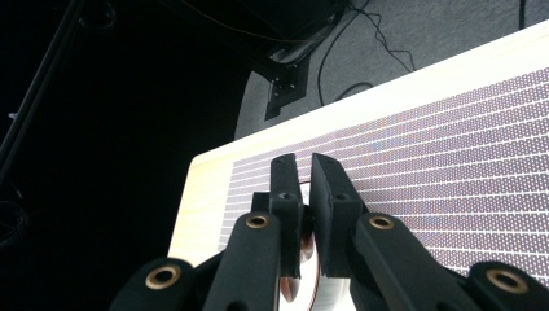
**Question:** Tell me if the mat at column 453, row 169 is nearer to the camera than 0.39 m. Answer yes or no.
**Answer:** yes

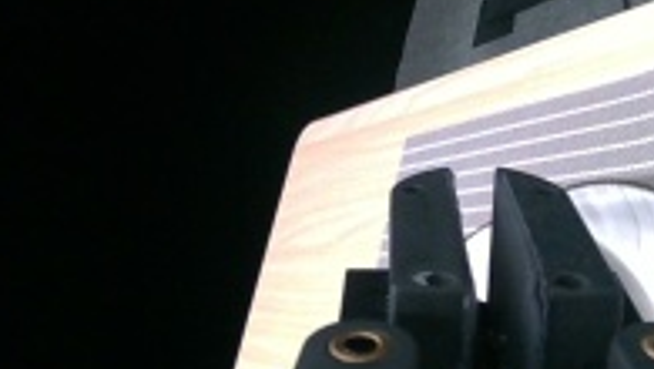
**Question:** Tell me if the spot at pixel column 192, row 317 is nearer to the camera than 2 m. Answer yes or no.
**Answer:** yes

